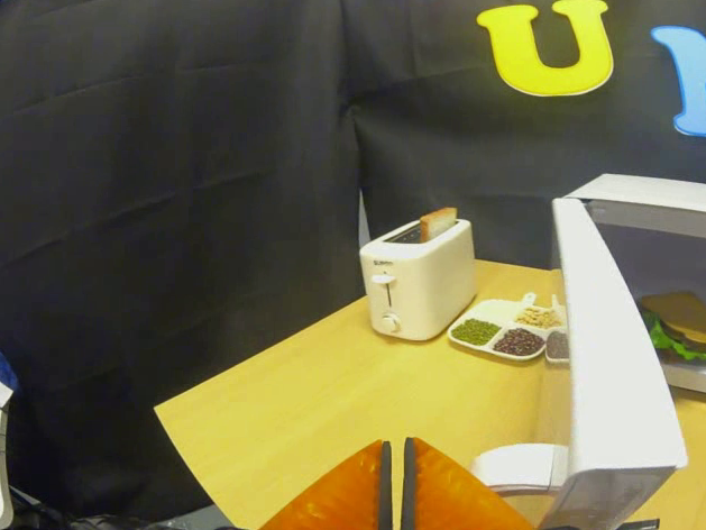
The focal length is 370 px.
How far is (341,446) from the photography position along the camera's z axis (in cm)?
37.0

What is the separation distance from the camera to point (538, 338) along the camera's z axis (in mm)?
484

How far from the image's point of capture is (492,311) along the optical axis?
59.2 centimetres

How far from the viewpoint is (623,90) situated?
0.531 m

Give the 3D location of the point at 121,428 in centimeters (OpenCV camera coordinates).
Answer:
(-62.4, 45.4, 72.7)

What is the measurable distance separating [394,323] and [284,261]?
20.25 inches

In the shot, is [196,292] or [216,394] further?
[196,292]

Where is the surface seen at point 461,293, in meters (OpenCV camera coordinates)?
(0.190, 0.056, 0.622)

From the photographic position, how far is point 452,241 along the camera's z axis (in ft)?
1.895

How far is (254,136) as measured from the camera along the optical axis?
2.884ft

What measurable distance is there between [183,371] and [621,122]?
121.2 centimetres

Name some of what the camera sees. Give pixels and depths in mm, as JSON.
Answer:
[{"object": "sandwich", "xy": [689, 321], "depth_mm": 283}]

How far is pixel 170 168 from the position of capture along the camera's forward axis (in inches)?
29.94

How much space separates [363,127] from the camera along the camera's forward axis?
106.5 cm

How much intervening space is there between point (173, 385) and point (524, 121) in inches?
44.19

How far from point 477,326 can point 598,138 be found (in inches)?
21.34

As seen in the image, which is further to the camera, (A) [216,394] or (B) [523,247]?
(B) [523,247]

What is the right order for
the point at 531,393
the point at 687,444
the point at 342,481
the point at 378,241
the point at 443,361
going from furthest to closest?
the point at 378,241 > the point at 443,361 > the point at 531,393 > the point at 687,444 > the point at 342,481
